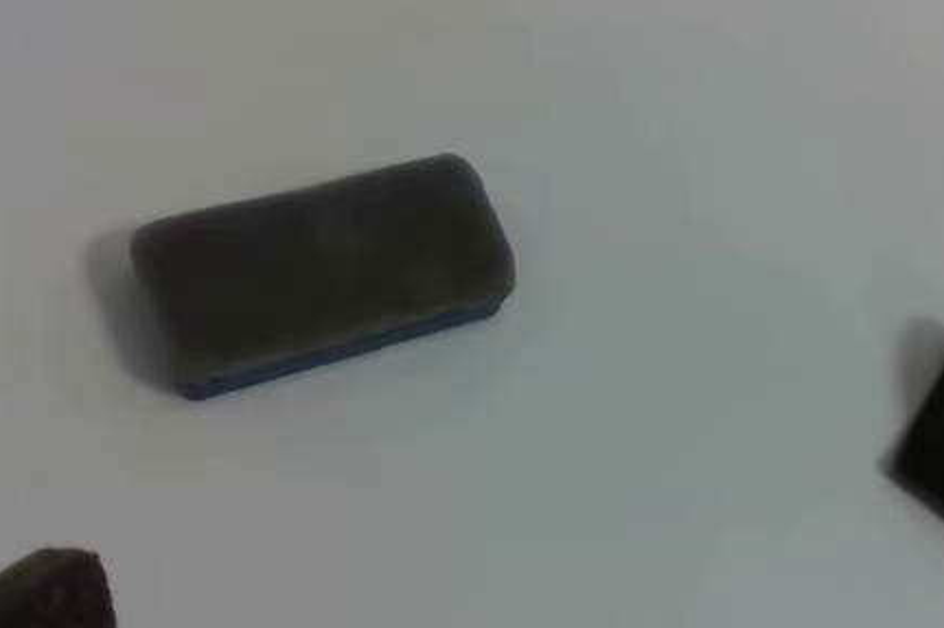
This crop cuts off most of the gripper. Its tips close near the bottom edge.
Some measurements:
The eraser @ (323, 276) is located 31.2 cm from the end effector's fingertips.
